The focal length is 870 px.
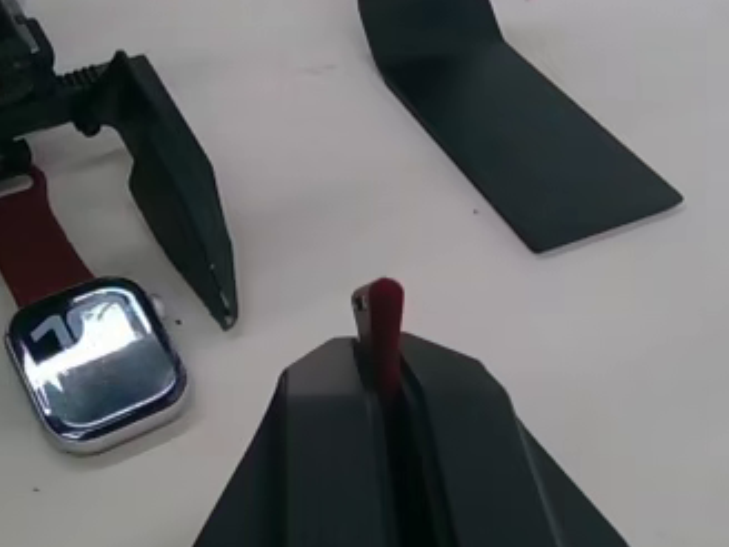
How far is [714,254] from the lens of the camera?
0.872 feet

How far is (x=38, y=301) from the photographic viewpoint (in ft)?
0.681

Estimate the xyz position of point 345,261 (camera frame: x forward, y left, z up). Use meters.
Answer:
(0.245, 0.006, 0.003)

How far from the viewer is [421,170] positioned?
278mm

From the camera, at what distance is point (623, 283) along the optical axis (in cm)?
25.3

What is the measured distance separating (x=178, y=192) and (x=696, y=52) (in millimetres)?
224

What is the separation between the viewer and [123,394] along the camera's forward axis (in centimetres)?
19.5

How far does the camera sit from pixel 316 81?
1.004 ft

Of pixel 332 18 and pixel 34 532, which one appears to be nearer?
pixel 34 532

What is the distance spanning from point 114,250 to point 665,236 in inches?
6.35

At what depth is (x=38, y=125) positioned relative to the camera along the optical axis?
225 mm

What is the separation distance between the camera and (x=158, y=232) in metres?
0.236

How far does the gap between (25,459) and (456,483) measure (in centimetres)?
14.9

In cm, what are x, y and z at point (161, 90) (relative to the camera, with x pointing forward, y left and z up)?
(23.0, 5.5, 4.9)

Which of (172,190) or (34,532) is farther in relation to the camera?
(172,190)

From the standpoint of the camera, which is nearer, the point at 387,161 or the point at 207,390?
the point at 207,390

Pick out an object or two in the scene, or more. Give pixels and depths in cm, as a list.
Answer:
- maroon strap (381, 319): 8.6 cm

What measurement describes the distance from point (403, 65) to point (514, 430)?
9.96 inches
